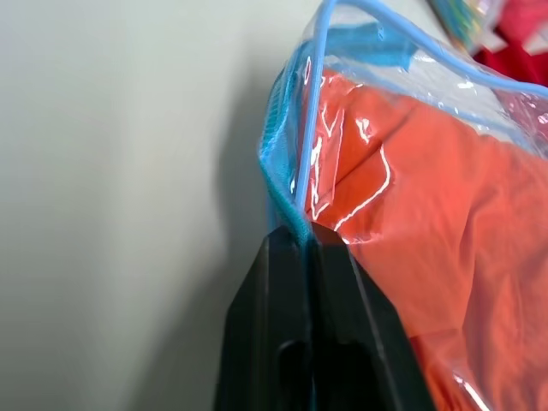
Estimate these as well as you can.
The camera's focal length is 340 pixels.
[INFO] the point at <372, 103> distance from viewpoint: 5.0 inches
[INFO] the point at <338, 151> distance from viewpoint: 4.5 inches
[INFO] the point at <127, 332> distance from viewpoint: 3.2 inches
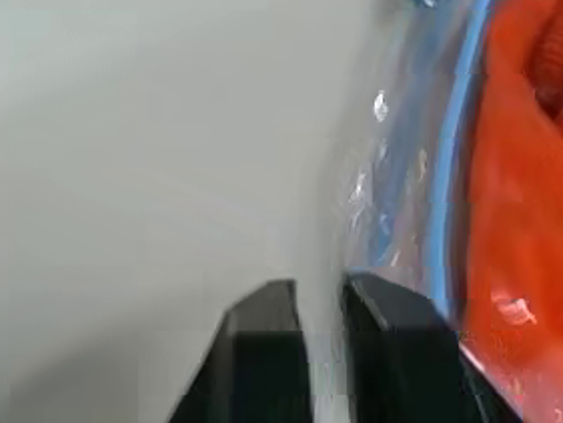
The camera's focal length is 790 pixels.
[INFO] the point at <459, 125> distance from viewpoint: 6.9 inches
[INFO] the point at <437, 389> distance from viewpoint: 2.7 inches
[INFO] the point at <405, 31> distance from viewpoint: 9.0 inches
